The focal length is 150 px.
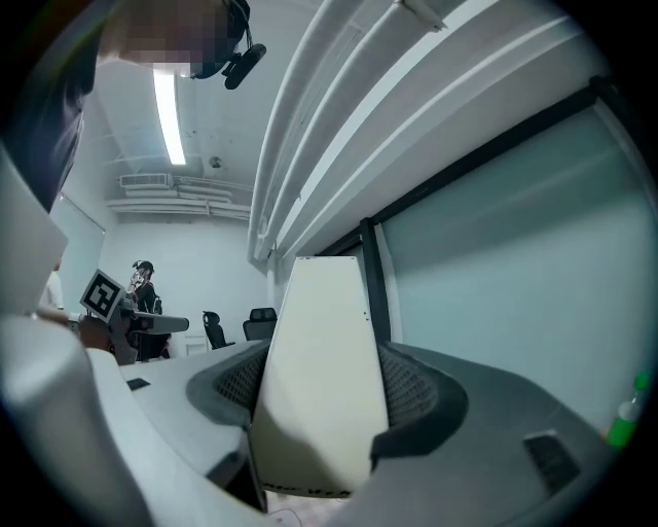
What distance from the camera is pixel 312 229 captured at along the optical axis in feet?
4.715

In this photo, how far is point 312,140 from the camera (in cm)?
68.4

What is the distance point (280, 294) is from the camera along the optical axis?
2331 mm

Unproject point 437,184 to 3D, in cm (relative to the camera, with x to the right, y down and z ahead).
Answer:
(62.2, -45.7, 71.1)

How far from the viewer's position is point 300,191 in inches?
46.03

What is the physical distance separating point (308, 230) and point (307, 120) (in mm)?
1212

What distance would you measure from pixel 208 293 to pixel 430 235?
2.824 meters

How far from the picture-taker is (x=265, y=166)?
0.798 meters

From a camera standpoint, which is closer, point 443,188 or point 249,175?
point 443,188

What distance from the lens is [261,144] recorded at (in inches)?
66.32

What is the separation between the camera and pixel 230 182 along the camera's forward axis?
215.2 centimetres

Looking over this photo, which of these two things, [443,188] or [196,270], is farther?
[196,270]

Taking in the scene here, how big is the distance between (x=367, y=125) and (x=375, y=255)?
822 mm

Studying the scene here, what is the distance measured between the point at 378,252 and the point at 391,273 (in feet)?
0.598

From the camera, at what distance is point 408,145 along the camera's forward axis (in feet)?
1.759

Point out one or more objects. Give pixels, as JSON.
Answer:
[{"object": "box", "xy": [317, 376]}]

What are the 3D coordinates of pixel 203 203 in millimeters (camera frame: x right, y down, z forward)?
(-1826, -917, 1837)

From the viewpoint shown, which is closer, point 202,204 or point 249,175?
point 202,204
